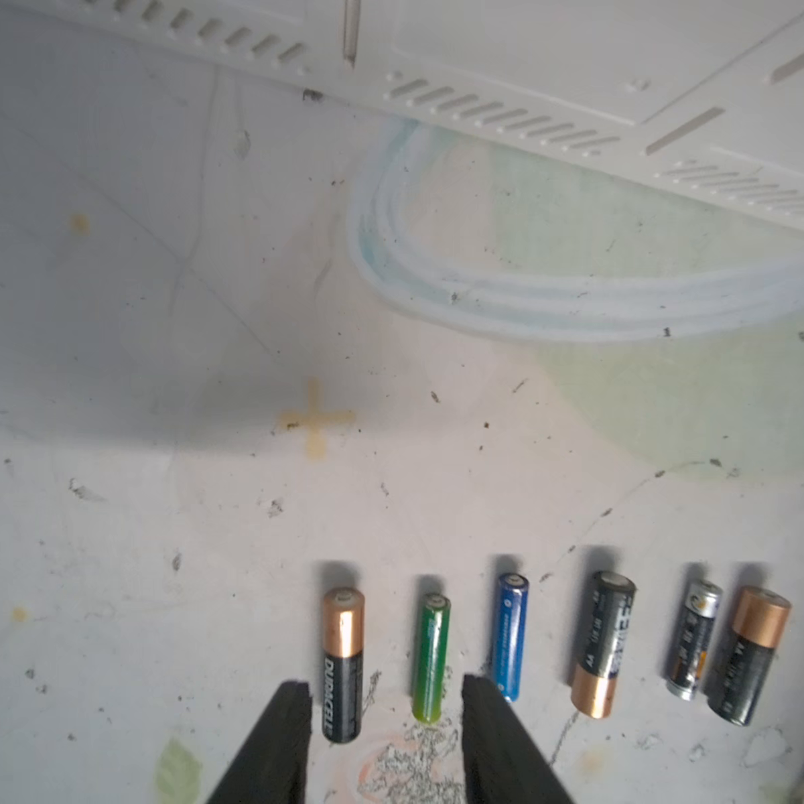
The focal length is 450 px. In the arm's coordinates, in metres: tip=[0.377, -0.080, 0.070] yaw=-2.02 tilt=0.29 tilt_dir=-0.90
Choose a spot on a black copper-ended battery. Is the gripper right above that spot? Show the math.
Black copper-ended battery: pixel (343, 601)
Where the gripper would land: (364, 547)
Error right in the image: about -0.007 m
Error up in the image: about -0.012 m
Image right, in the arm's axes = (cos(yaw), sin(yaw)) = (cos(-2.02), sin(-2.02)) = (-0.434, -0.901)
Image up, in the arm's axes = (-sin(yaw), cos(yaw)) = (0.901, -0.434)
Move = error right * image right + error up * image up = -0.007 * (-0.434, -0.901) + (-0.012) * (0.901, -0.434) = (-0.008, 0.012) m
Goal = tip + move = (0.377, -0.080) + (-0.008, 0.012) = (0.369, -0.068) m
Distance to move = sqrt((-0.008)^2 + 0.012^2) = 0.014 m
Lined up (within 0.02 m)? 0.014 < 0.02, so yes
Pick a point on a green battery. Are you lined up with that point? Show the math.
Green battery: pixel (432, 629)
Where the gripper would land: (364, 547)
Error right in the image: about 0.022 m
Error up in the image: about -0.025 m
Image right, in the arm's axes = (cos(yaw), sin(yaw)) = (cos(-2.02), sin(-2.02)) = (-0.434, -0.901)
Image up, in the arm's axes = (-sin(yaw), cos(yaw)) = (0.901, -0.434)
Move = error right * image right + error up * image up = 0.022 * (-0.434, -0.901) + (-0.025) * (0.901, -0.434) = (-0.032, -0.009) m
Goal = tip + move = (0.377, -0.080) + (-0.032, -0.009) = (0.345, -0.089) m
Distance to move = sqrt((-0.032)^2 + (-0.009)^2) = 0.033 m
Lined up (within 0.02 m)? 0.033 >= 0.02, so no
